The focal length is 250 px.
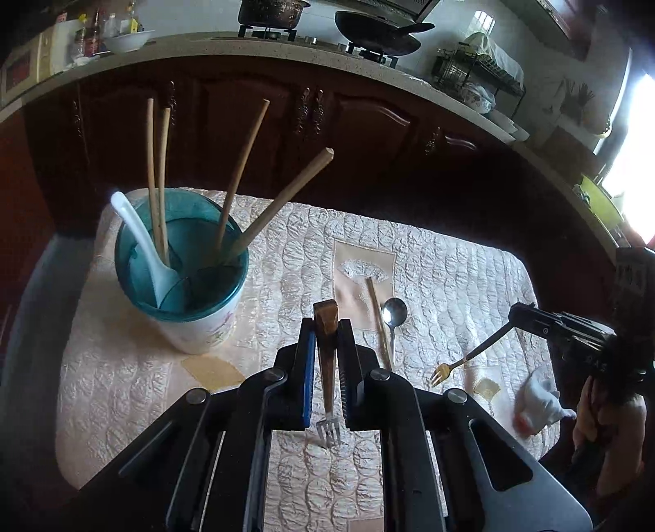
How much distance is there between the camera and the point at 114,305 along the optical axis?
0.776 ft

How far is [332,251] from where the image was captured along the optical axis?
14.74 inches

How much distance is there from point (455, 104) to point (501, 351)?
0.73m

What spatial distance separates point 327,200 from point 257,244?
60.4cm

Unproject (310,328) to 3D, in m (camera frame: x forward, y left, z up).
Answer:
(0.114, 0.006, -0.028)

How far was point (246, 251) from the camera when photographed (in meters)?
0.22

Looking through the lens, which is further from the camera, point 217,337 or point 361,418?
point 217,337

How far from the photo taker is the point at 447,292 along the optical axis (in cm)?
40.4

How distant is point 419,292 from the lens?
39.1cm

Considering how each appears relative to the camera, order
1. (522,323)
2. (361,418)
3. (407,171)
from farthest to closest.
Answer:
(407,171), (522,323), (361,418)

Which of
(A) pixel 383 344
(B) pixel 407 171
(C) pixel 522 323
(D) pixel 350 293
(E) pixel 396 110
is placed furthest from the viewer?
(B) pixel 407 171

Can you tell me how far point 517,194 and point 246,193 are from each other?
1.03 m

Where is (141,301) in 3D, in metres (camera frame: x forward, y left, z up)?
(0.161, 0.145, -0.027)

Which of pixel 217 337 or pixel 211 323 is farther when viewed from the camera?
pixel 217 337

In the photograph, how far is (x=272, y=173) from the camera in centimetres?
78.8

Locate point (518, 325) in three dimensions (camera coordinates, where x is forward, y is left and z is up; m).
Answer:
(0.168, -0.169, -0.050)

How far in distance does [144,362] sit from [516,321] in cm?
37.9

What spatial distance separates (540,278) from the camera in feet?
2.13

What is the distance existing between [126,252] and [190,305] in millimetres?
77

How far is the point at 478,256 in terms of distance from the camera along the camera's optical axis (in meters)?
0.44

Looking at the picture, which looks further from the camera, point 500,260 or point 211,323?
point 500,260

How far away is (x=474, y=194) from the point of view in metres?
0.93

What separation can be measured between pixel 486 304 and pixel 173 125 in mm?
937
